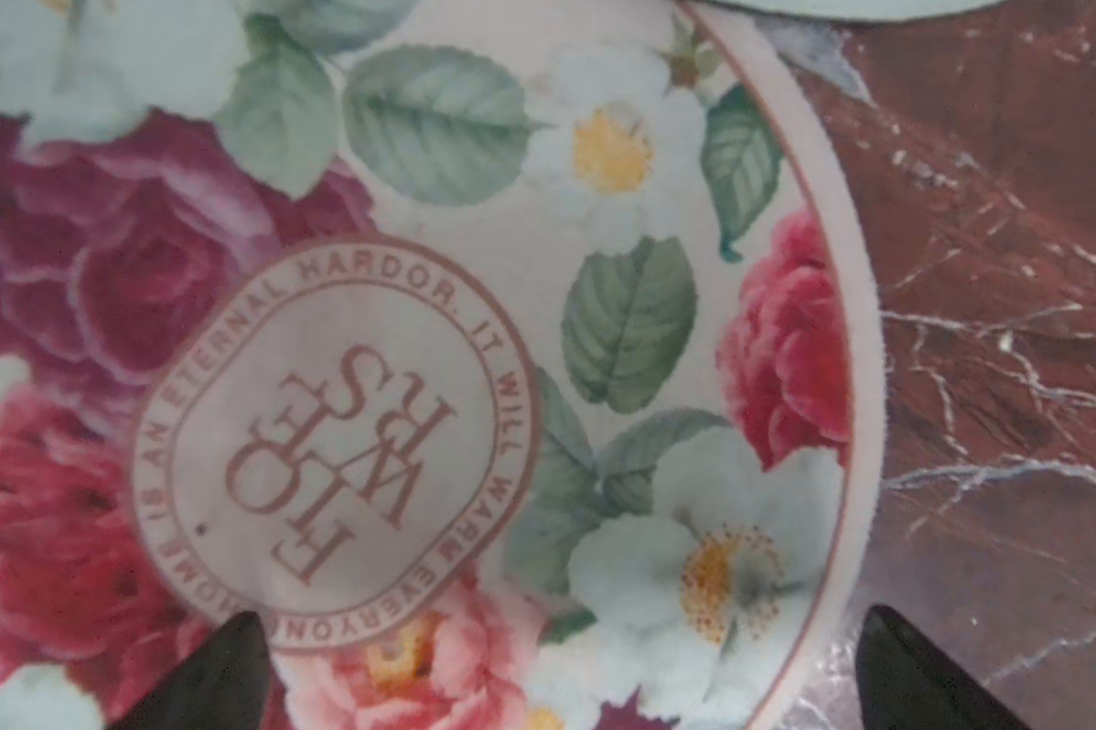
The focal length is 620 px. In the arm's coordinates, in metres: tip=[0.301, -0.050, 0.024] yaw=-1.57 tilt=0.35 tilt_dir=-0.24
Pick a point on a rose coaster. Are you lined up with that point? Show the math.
Rose coaster: at (294, 309)
Where the gripper would land: (556, 592)
Gap right in the picture ≈ -0.041 m
Gap up in the picture ≈ 0.046 m
Picture right, in the arm's axes = (cos(yaw), sin(yaw)) = (cos(-1.57), sin(-1.57)) = (0.001, -1.000)
Picture up, in the arm's axes = (-sin(yaw), cos(yaw)) = (1.000, 0.001)
Move = gap right · picture right + gap up · picture up = -0.041 · (0.001, -1.000) + 0.046 · (1.000, 0.001) = (0.046, 0.041) m
New position = tip + move = (0.301, -0.050) + (0.046, 0.041) = (0.347, -0.009) m
Length of the move = √(0.046² + 0.041²) = 0.062 m
Lined up (within 0.02 m)? 0.062 ≥ 0.02, so no
